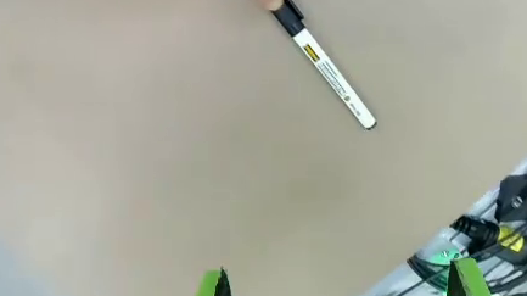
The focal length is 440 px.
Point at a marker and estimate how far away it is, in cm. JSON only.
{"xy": [287, 14], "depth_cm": 28.9}
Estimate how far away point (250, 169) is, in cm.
33.5
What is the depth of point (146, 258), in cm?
35.5
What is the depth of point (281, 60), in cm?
30.9
